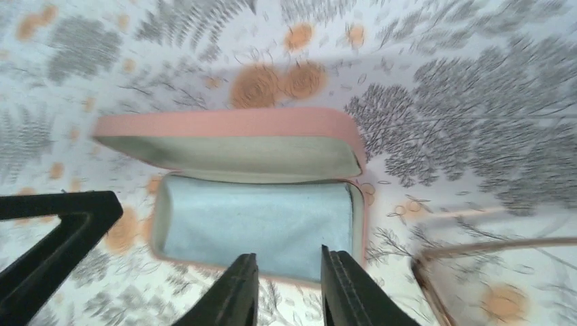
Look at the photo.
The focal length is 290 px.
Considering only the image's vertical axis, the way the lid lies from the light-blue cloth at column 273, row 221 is up.
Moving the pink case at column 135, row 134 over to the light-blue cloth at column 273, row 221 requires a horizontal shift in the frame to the right.
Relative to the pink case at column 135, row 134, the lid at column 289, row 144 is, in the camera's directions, 85 mm to the right, 7 mm down and 19 mm back.
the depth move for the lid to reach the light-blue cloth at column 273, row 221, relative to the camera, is farther
